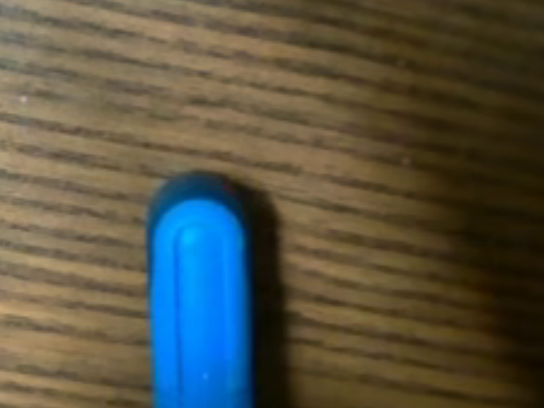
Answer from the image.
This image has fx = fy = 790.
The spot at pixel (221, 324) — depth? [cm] About 7.8 centimeters.
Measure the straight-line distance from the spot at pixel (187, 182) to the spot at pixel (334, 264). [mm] Around 20 millimeters, point to point.
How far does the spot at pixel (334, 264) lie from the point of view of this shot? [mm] Its depth is about 89 millimeters.
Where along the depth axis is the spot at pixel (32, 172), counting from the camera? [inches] Approximately 3.2 inches.
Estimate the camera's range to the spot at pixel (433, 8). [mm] Around 80 millimeters.
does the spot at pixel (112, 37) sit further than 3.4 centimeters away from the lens Yes.
